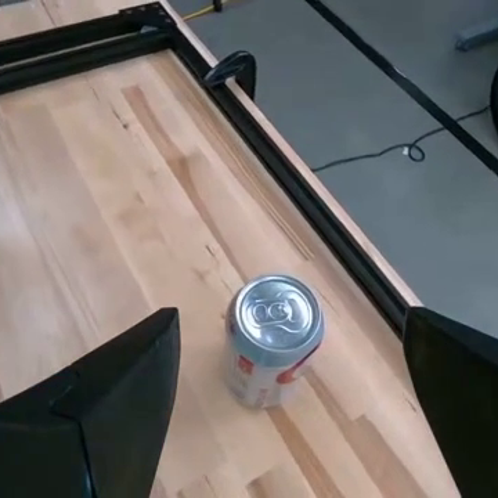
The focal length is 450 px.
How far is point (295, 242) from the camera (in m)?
0.462
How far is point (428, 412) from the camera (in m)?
0.095
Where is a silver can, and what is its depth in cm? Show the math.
Position in the image: (273, 317)
Endpoints: (228, 341), (321, 341)
Span in pixels = 321 - 228 = 93 px
True span ~ 5.8 cm
Depth = focal length * true span / span in pixels = 450 * 5.8 / 93 = 28.1 cm
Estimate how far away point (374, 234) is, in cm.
153.7
